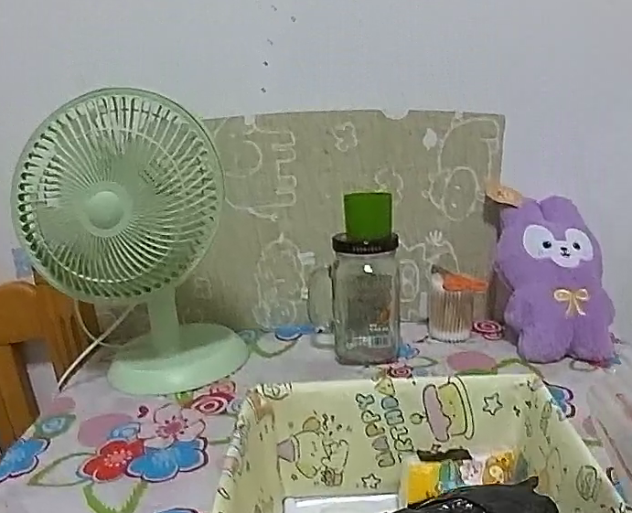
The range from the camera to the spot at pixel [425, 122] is 70.1 cm.
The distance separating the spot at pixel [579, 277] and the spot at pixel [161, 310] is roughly 48.5 cm.
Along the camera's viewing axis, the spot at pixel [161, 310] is 63.3 cm out.
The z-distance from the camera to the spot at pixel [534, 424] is 32.7 cm.
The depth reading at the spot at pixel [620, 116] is 68.0 cm.
